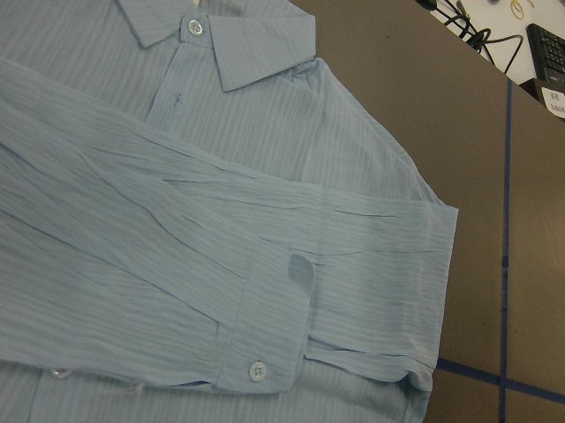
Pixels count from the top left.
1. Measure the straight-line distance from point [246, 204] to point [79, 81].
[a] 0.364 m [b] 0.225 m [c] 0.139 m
c
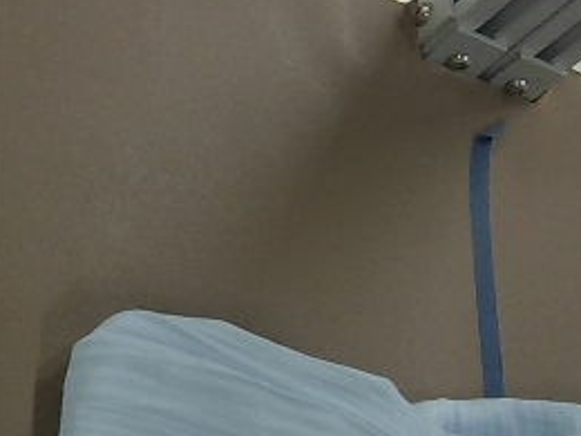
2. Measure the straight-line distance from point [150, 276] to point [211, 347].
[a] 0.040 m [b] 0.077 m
a
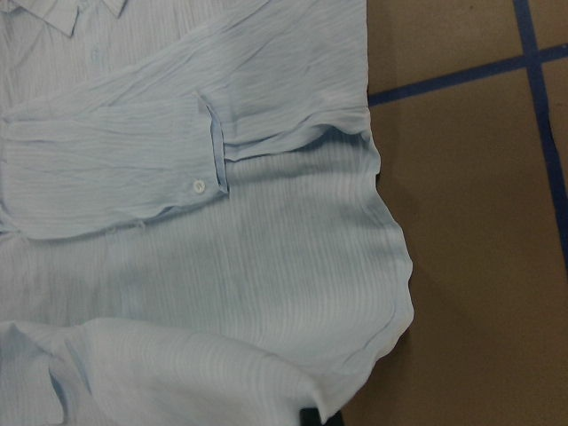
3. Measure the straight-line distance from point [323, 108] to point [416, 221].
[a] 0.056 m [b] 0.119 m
b
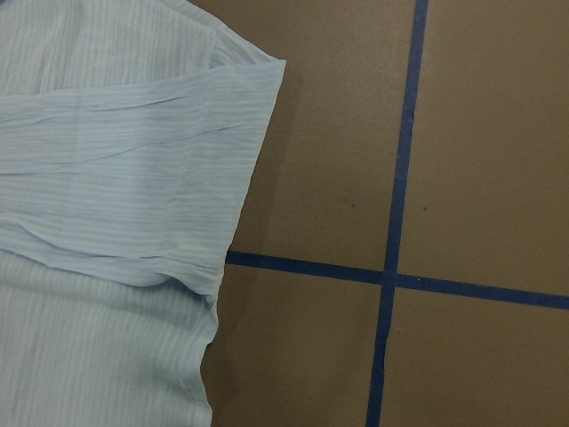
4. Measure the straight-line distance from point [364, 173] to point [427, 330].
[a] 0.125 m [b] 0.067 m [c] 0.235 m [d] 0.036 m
a
